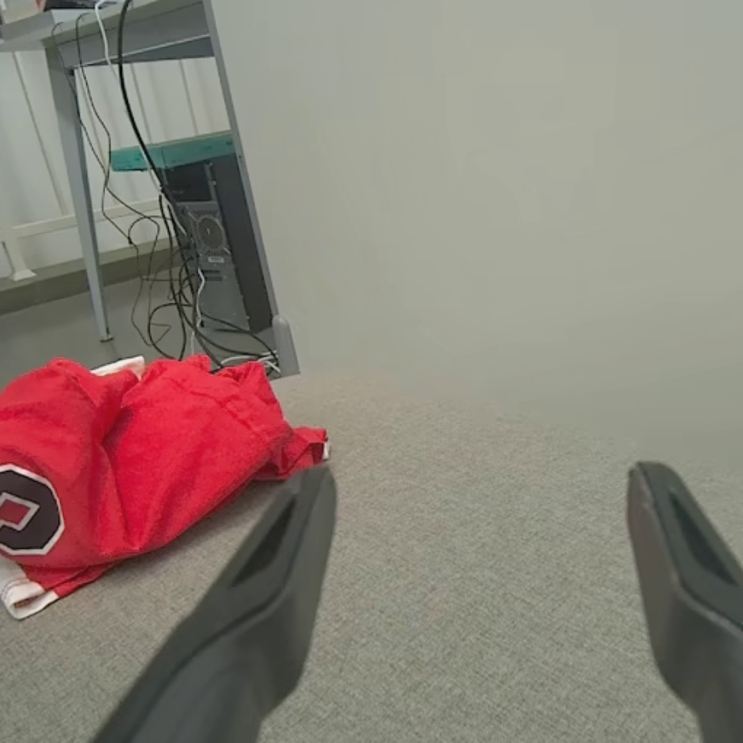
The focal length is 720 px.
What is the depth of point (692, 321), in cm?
69.9
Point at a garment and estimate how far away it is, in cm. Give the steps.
Pixel: (93, 462)
Opposite edges: (31, 373), (131, 557)
Size in the image = √((131 - 31)² + (557 - 373)²) = 209 px
Actual size ≈ 10.8 cm
Depth = focal length · actual size / size in the image = 720 · 10.8 / 209 = 37.2 cm
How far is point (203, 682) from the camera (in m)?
0.070
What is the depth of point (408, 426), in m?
0.493
